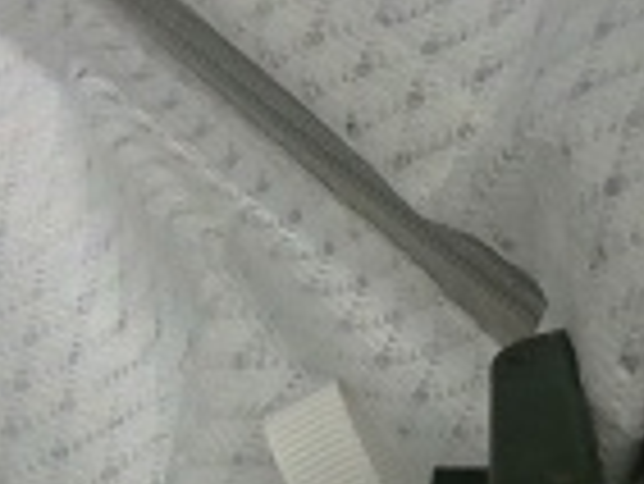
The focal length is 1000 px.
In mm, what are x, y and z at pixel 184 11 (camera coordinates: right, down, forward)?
(-19, -34, 158)

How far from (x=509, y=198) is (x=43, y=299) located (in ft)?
0.215

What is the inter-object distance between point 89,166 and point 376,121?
4.2 cm

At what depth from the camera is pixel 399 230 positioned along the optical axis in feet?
0.439

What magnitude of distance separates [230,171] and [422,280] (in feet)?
0.104

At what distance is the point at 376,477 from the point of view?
0.369ft

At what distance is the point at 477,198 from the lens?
0.124m

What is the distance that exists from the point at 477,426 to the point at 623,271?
1.10 inches

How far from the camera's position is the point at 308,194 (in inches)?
5.35

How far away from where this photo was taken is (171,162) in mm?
142

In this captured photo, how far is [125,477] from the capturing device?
13.1 centimetres

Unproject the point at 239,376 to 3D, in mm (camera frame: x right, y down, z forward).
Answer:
(-10, 17, 129)

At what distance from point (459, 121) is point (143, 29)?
0.053 metres

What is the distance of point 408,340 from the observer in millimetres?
119

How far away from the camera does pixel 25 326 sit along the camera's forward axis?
0.467 feet

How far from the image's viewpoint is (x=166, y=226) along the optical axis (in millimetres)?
138

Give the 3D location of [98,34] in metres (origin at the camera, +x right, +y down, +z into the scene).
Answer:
(-0.031, -0.030, 0.158)
